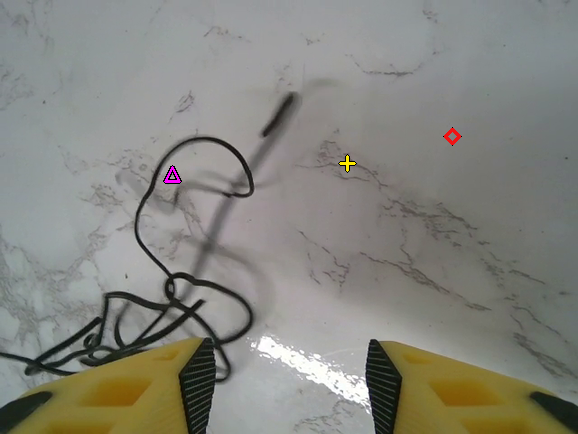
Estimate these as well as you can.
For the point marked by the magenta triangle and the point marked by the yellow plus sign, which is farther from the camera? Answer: point marked by the magenta triangle
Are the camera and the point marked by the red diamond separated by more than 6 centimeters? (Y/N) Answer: Y.
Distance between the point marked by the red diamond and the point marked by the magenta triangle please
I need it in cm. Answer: 13.5
